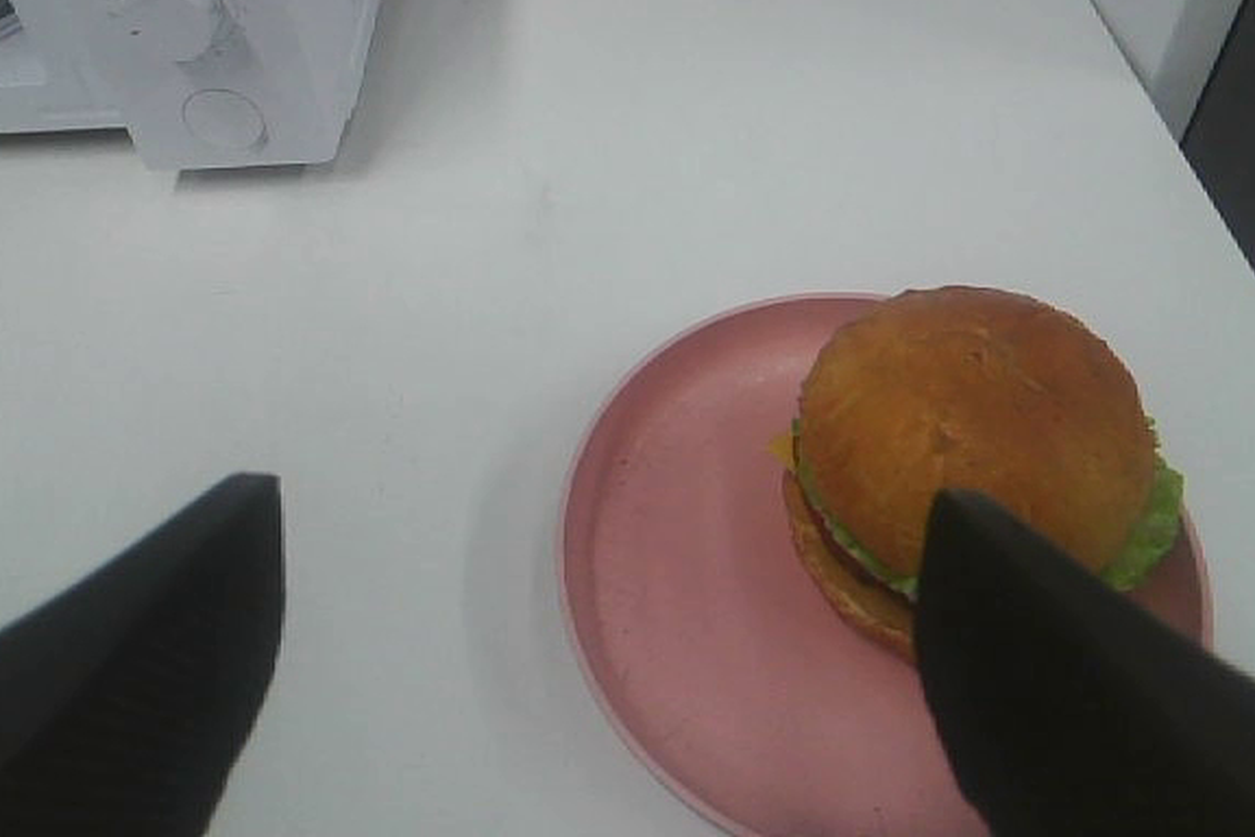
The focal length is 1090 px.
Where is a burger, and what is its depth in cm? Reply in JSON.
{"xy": [972, 456], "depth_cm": 30.1}
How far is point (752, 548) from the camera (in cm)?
38.5
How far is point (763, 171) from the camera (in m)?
0.528
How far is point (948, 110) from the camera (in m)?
0.551
